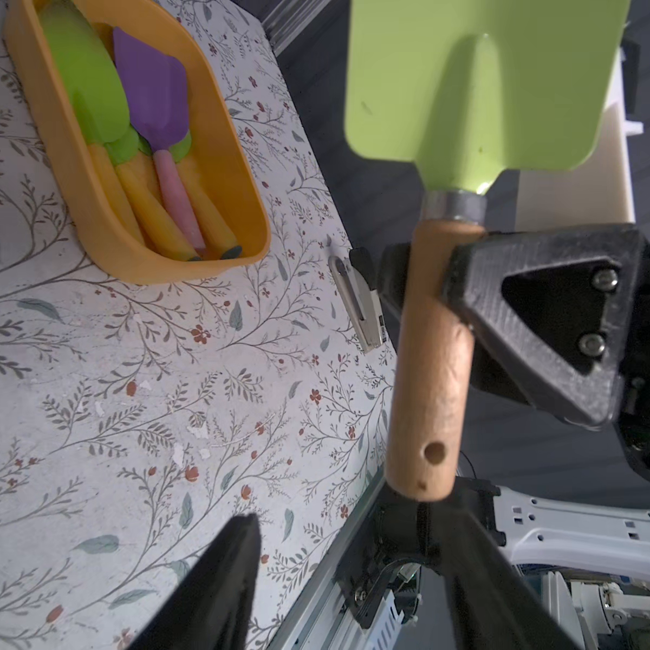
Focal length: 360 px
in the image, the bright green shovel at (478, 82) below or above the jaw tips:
Above
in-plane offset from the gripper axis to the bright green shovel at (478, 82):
Right 3.7 cm and up 9.9 cm
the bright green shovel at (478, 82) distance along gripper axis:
5.7 cm
